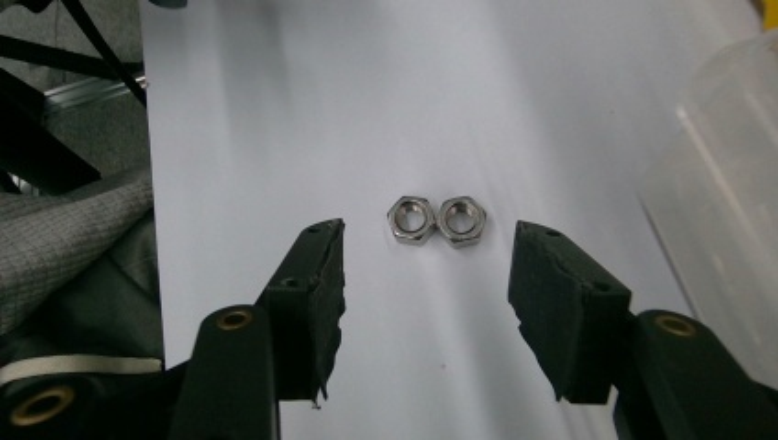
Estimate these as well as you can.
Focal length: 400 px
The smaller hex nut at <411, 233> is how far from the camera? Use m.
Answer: 0.187 metres
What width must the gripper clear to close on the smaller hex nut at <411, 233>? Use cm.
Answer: 2.3 centimetres
